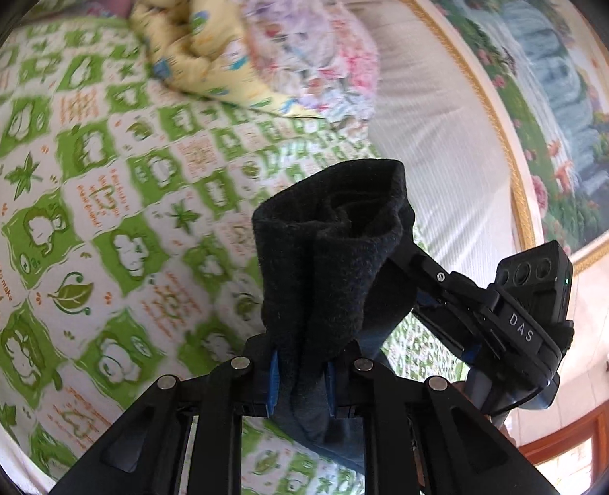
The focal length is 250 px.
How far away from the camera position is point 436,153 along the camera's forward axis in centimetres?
56.5

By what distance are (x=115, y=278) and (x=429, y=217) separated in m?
0.707

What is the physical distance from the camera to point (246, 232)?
222mm

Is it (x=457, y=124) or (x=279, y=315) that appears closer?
(x=279, y=315)

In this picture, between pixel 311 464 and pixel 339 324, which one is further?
pixel 311 464

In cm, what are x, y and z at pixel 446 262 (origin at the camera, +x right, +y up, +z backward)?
(43.1, -4.5, -65.7)

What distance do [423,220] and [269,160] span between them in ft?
1.718

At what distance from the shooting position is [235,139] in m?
0.251

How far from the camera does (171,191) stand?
17.1 centimetres

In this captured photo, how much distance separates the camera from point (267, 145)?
0.295 metres

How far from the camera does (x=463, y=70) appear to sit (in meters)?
0.527

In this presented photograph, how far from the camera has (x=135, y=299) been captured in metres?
0.123

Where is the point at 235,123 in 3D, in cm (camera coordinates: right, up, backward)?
(-8.3, 15.0, -26.2)

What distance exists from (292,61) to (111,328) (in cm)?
35.3

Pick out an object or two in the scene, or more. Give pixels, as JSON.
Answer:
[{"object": "dark navy pants", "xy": [328, 257]}]

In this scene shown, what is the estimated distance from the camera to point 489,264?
636 mm

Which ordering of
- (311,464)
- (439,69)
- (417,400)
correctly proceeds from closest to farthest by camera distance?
(417,400), (311,464), (439,69)

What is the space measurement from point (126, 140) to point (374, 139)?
57.8cm
